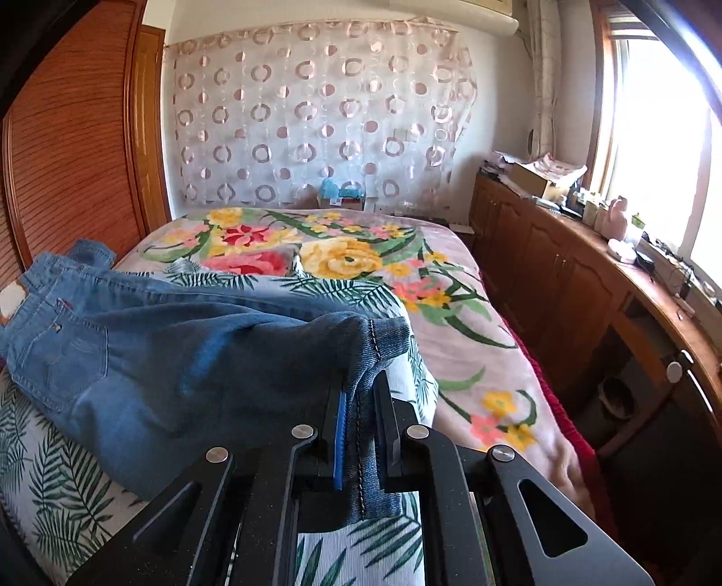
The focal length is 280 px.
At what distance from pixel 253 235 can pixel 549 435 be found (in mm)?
1244

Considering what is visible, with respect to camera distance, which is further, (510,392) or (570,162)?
(570,162)

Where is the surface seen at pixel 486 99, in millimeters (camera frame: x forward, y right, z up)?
(1443, 924, 1510)

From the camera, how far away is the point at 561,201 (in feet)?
3.79

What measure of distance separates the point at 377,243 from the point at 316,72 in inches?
55.14

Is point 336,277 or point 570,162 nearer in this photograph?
point 336,277

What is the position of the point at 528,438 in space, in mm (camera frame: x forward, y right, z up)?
(450, 349, -271)

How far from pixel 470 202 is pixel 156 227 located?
100.05 inches

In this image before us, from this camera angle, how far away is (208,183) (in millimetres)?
1813

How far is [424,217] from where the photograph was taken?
6.443 ft

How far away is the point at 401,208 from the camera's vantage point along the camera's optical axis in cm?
195.6

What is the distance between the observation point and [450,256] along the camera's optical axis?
1.07m

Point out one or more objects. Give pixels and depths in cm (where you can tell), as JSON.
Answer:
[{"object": "jeans", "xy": [190, 365]}, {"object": "wooden cabinets", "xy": [564, 280], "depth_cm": 97.5}, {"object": "bed", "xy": [456, 325], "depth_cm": 74.0}]

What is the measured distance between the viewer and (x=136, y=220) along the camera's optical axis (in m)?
1.00

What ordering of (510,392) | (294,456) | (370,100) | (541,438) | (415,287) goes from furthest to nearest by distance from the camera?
(370,100) > (415,287) > (510,392) > (541,438) > (294,456)

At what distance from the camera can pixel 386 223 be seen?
1.27 metres

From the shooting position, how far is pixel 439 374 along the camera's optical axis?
601mm

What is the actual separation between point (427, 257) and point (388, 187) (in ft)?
3.53
